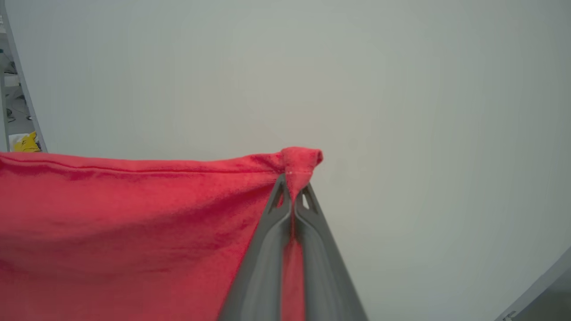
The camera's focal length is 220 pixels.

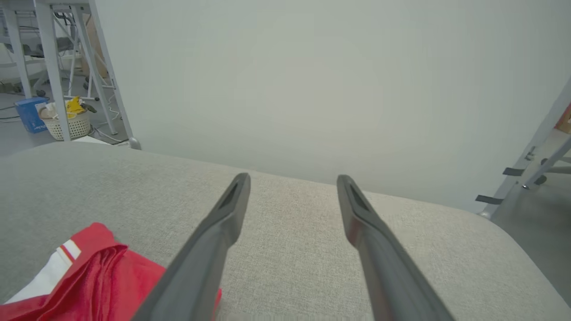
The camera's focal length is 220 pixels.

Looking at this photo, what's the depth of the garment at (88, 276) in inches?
7.5

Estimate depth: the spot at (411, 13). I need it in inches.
16.7

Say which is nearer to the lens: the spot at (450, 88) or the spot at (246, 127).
spot at (450, 88)

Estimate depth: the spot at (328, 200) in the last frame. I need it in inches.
16.0

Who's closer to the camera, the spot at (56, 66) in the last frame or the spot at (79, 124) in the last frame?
spot at (56, 66) in the last frame

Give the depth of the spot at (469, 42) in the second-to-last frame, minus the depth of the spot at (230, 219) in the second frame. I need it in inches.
7.2

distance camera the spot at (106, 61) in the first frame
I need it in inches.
17.3

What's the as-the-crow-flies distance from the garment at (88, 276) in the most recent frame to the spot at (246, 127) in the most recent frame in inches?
20.3

